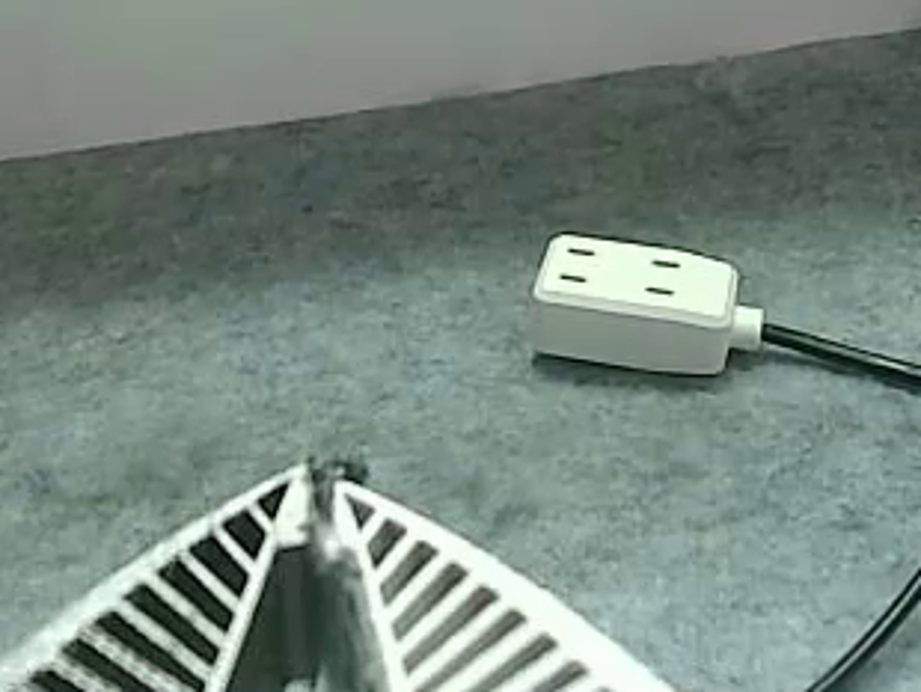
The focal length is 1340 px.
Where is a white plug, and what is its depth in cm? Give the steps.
Position in the image: (619, 304)
Opposite edges: (532, 291), (762, 324)
Size in the image = √((762 - 532)² + (324 - 291)²) = 232 px
Real size ≈ 5.7 cm
Depth = focal length × real size / size in the image = 1340 × 5.7 / 232 = 32.9 cm
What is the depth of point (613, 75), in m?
0.470
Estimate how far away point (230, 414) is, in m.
0.346
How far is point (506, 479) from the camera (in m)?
0.313
